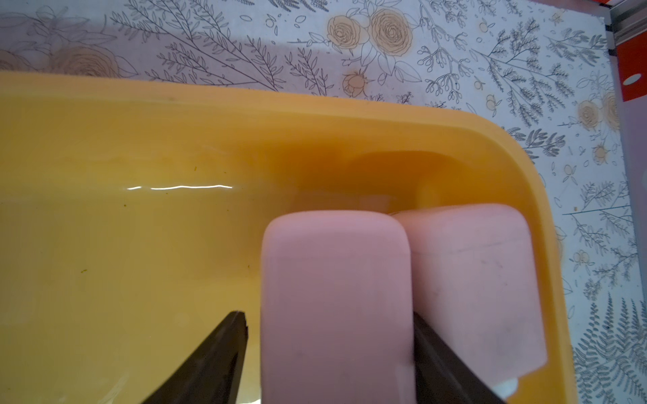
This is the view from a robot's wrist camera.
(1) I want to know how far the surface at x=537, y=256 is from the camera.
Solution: Close to 10.9 centimeters.
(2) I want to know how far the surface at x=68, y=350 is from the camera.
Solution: Close to 12.2 centimeters.
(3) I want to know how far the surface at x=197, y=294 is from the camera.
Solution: Close to 13.7 centimeters.
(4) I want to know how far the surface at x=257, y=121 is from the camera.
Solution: Close to 9.1 centimeters.
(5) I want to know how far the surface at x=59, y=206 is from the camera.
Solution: Close to 12.6 centimeters.
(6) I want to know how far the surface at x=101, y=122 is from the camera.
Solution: Close to 8.4 centimeters.
